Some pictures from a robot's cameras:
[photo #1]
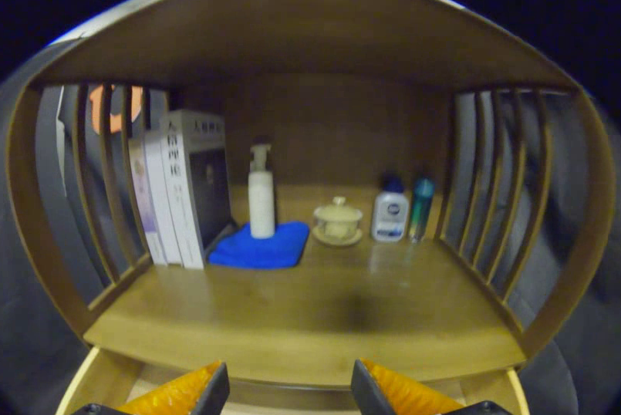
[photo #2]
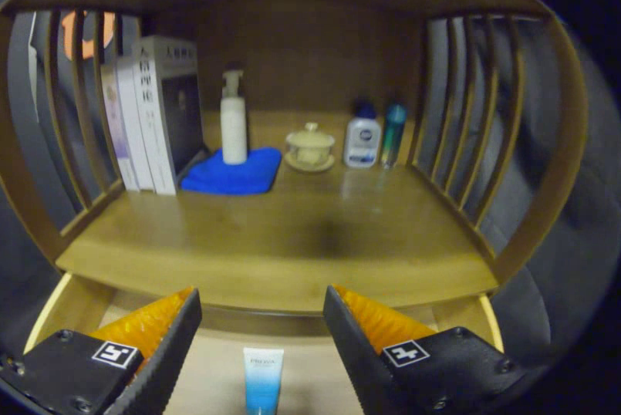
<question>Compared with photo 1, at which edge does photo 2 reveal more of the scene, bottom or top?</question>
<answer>Bottom</answer>
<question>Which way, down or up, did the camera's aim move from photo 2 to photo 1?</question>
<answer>Up</answer>
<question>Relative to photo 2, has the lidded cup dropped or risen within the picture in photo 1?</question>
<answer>Dropped</answer>
